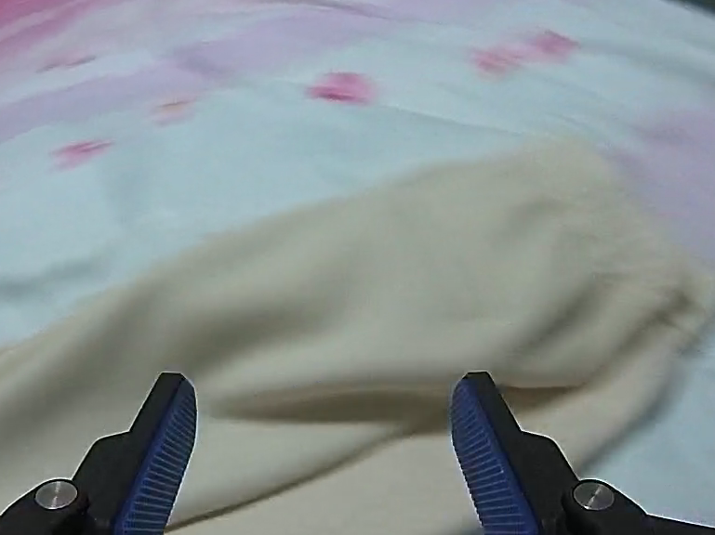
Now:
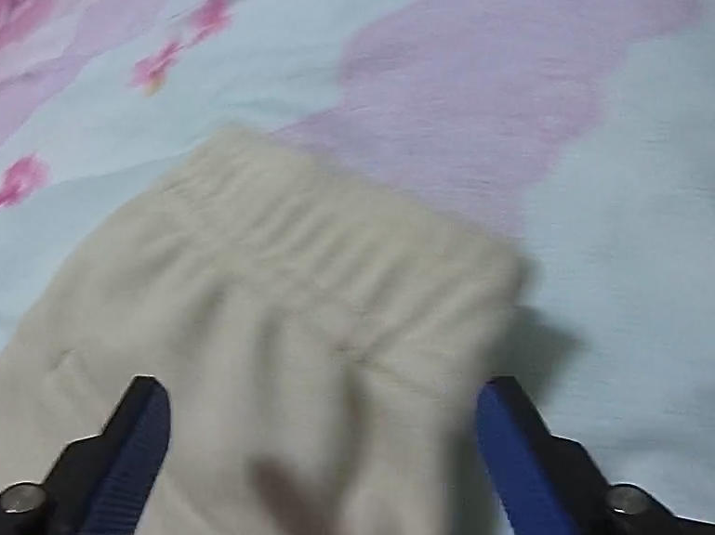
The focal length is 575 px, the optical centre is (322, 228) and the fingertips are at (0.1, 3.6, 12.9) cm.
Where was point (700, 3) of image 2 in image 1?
out of view
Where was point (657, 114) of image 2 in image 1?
out of view
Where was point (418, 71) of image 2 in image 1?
[692, 155]
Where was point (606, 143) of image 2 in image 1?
out of view
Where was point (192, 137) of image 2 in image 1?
[524, 125]
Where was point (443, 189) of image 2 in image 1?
[691, 230]
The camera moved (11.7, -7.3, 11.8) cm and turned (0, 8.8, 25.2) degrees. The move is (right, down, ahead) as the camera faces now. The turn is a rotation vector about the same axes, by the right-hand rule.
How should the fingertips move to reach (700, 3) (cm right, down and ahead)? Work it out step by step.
Same point in image 1: out of view, so can't triangulate
Depth by eye ≈ 21.1 cm
Right of the camera ≈ 17.7 cm
Down from the camera ≈ -10.6 cm
From the fingertips = (right, down, depth) − fingertips = (17.7, -10.6, 21.1) − (0.1, 3.6, 12.9) = (17.6, -14.2, 8.2) cm
Is that point where the fingertips would close? no
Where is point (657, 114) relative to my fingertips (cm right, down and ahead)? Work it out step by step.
Same point in image 1: out of view, so can't triangulate
Depth by eye ≈ 19.3 cm
Right of the camera ≈ 13.1 cm
Down from the camera ≈ -4.4 cm
From the fingertips = (right, down, depth) − fingertips = (13.1, -4.4, 19.3) − (0.1, 3.6, 12.9) = (13.0, -8.0, 6.4) cm
Is that point where the fingertips would close? no
